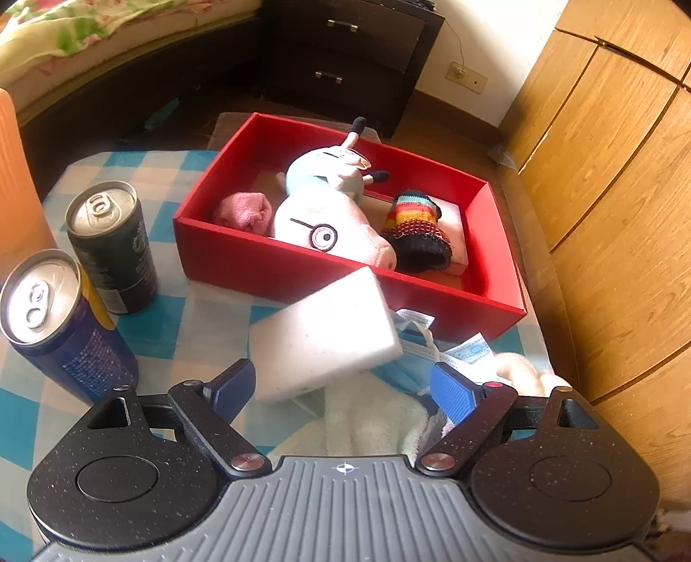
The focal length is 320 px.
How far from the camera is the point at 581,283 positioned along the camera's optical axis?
1.857ft

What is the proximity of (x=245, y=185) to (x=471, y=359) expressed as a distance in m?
0.271

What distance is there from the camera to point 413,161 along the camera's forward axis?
0.332 m

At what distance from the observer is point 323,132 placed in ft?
1.026

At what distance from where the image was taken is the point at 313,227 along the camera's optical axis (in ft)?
0.750

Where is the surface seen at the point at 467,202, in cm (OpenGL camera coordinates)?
(14.9, 11.0, -36.3)

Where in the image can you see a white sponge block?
(324, 341)

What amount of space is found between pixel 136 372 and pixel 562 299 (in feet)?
2.551

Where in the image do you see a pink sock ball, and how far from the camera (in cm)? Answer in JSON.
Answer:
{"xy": [243, 210], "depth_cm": 23.4}

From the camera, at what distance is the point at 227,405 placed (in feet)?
0.317

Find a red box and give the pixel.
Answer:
[328,276]

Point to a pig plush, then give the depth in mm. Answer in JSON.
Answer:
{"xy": [337, 228], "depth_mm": 228}

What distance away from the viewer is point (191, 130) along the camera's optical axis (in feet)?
2.568

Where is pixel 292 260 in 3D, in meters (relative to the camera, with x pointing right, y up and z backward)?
(-0.036, 0.022, -0.215)

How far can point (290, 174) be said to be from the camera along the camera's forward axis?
0.926 ft

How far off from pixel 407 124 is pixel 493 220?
102.0cm

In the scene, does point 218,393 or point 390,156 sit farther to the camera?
point 390,156

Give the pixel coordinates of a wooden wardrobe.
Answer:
(613, 172)

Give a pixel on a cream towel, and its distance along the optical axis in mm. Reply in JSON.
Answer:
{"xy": [371, 419], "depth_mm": 215}

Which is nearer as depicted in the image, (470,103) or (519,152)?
(519,152)

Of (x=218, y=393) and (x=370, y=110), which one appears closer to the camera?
(x=218, y=393)

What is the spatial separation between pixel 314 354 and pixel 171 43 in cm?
71.1

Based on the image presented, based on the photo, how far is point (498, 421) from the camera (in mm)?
73
